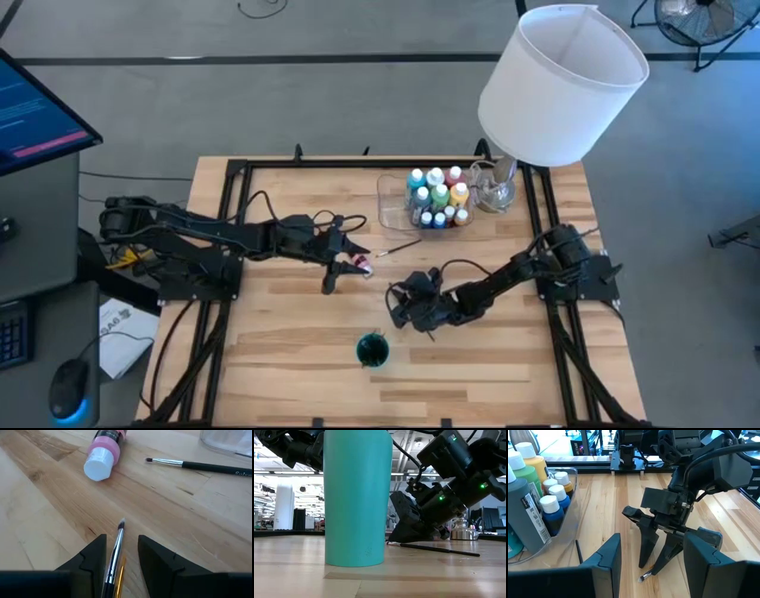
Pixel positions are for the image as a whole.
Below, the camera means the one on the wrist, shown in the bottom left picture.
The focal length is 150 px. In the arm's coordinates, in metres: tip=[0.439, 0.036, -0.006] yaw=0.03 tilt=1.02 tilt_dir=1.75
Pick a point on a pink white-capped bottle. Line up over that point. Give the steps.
Pink white-capped bottle: at (104, 451)
Spot straight below the gripper: (124, 545)
Gap right in the picture ≈ -0.010 m
Gap up in the picture ≈ 0.087 m
Picture right, in the arm's axes = (cos(yaw), sin(yaw)) = (cos(0.03), sin(0.03)) = (1.000, 0.030)
Picture up, in the arm's axes = (-sin(yaw), cos(yaw)) = (-0.030, 1.000)
Move = gap right * picture right + gap up * picture up = -0.010 * (1.000, 0.030) + 0.087 * (-0.030, 1.000) = (-0.013, 0.087) m
Goal = tip + move = (0.439, 0.036) + (-0.013, 0.087) = (0.426, 0.123) m
Length of the move = sqrt((-0.013)^2 + 0.087^2) = 0.088 m
Already lined up (within 0.02 m)? 0.088 >= 0.02, so no
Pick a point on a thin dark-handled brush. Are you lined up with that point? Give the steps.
Thin dark-handled brush: at (119, 531)
Spot straight below the gripper: (124, 545)
Gap right in the picture ≈ -0.004 m
Gap up in the picture ≈ 0.012 m
Picture right, in the arm's axes = (cos(yaw), sin(yaw)) = (cos(0.03), sin(0.03)) = (1.000, 0.030)
Picture up, in the arm's axes = (-sin(yaw), cos(yaw)) = (-0.030, 1.000)
Move = gap right * picture right + gap up * picture up = -0.004 * (1.000, 0.030) + 0.012 * (-0.030, 1.000) = (-0.004, 0.012) m
Goal = tip + move = (0.439, 0.036) + (-0.004, 0.012) = (0.435, 0.048) m
Length of the move = sqrt((-0.004)^2 + 0.012^2) = 0.013 m
Lined up (within 0.02 m)? 0.013 < 0.02, so yes
